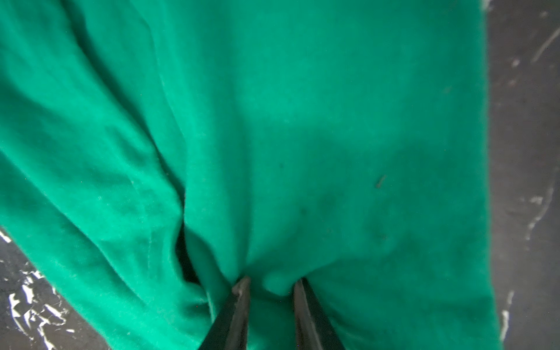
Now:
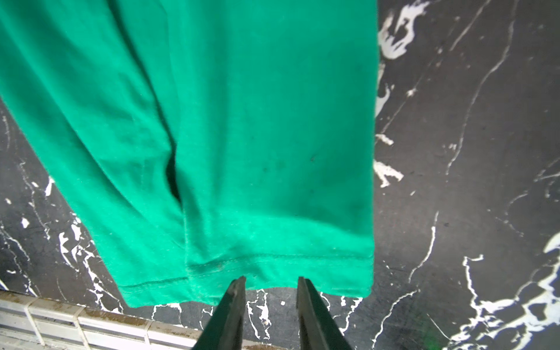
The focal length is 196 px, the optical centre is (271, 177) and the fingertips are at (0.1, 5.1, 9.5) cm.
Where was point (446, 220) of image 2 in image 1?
[526, 303]
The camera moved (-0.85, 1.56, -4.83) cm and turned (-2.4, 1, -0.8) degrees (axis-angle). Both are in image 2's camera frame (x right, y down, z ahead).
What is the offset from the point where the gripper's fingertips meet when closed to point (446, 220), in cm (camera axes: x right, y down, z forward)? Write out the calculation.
Match in image 1: (526, 303)
Lens distortion: small
Corrected for the turn = (526, 303) rotated by (2.4, -1, 0.8) degrees = (509, 292)
Shift in y = 292 − 220 = 72 px
Pixels from centre = 292 − 177 = 115 px
Depth = (focal length × move down − pixels from centre × move ahead) / shift = (196 × 1.56 − 115 × (-4.83)) / 72 = (305.76 − (-555.45)) / 72 = 861.21 / 72 = 12.0 cm
Right of the camera ≈ 10.7 cm
Down from the camera ≈ 2.4 cm
Offset = (right, down, depth) − fingertips = (10.7, 2.4, 12.0) − (0.1, 5.1, 9.5) = (10.6, -2.7, 2.5) cm
Would closing now pinch that exact spot? no
